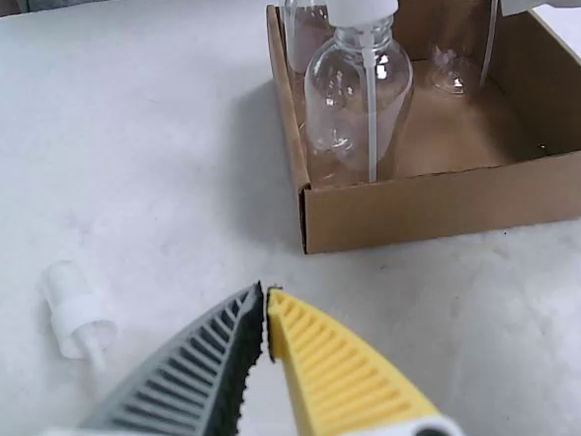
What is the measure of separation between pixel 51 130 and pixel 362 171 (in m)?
0.204

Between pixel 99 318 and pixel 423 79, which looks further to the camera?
pixel 423 79

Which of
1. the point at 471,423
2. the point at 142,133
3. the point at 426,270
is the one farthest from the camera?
the point at 142,133

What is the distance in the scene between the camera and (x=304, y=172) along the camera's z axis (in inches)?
7.14

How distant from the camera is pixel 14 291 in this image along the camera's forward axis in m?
0.212

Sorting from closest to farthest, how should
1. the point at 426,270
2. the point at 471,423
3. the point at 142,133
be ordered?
the point at 471,423
the point at 426,270
the point at 142,133

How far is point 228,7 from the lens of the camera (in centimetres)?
36.2

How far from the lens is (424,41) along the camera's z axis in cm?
29.7

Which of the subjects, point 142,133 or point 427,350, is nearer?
point 427,350

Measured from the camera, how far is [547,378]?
179 mm

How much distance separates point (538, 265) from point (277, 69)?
0.518ft

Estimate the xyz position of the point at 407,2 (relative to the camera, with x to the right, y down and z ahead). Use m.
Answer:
(0.073, -0.134, 0.276)

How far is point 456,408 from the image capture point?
17.4cm

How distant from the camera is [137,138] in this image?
272mm

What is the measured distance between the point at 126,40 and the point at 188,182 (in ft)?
0.523

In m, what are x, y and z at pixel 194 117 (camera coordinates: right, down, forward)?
(-0.061, -0.064, 0.283)

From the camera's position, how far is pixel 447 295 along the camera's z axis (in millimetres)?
203

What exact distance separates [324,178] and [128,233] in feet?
0.356

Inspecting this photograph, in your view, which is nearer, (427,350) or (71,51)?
(427,350)

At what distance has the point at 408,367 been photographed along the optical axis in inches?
7.25

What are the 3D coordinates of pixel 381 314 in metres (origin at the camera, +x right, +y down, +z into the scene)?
(0.041, 0.043, 0.198)

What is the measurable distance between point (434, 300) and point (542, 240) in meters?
0.066

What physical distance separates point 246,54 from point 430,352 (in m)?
0.238
